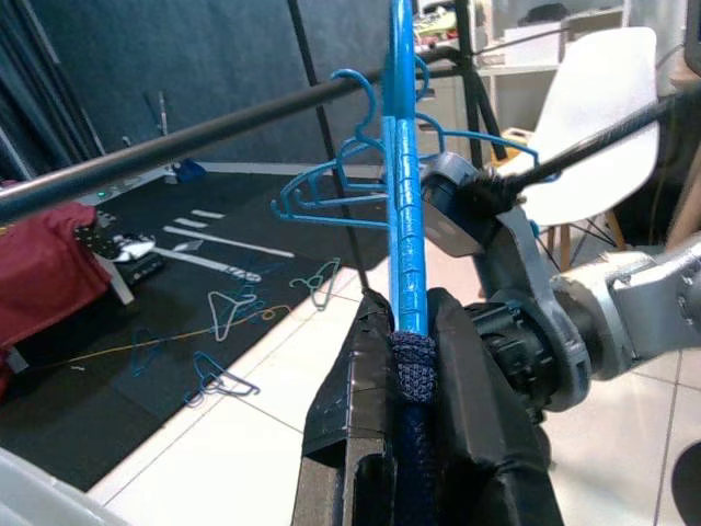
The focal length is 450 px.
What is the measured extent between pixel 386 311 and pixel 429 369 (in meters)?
0.017

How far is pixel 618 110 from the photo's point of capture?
1173 millimetres

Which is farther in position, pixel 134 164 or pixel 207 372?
pixel 207 372

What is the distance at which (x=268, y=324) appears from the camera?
4.911 ft

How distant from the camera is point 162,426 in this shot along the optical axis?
1.205 m

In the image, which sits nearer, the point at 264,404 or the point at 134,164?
the point at 134,164

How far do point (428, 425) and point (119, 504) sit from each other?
1.235 m

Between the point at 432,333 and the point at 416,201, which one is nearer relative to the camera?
the point at 432,333

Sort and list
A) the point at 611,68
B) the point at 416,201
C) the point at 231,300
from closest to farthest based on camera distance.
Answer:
the point at 416,201, the point at 611,68, the point at 231,300

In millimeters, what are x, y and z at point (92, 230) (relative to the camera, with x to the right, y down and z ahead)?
(-865, -111, 1467)

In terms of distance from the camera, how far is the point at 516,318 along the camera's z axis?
0.230 metres

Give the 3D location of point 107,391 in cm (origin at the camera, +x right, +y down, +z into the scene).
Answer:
(-74.4, 38.5, 134.1)

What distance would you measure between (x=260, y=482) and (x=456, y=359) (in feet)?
3.605

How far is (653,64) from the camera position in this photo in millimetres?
1114

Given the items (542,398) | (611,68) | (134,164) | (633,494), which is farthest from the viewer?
(611,68)

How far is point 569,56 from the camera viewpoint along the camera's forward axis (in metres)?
1.254

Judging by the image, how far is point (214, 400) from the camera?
1256 mm

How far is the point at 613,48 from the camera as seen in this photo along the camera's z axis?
116.8cm

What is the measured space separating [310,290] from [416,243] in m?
1.536

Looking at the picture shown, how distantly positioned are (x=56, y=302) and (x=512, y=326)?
5.130 ft

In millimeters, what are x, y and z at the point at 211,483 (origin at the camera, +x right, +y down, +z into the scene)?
(-335, 516, 1045)

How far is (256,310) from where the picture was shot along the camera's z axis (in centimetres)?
156.9

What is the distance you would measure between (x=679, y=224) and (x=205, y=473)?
4.470 ft
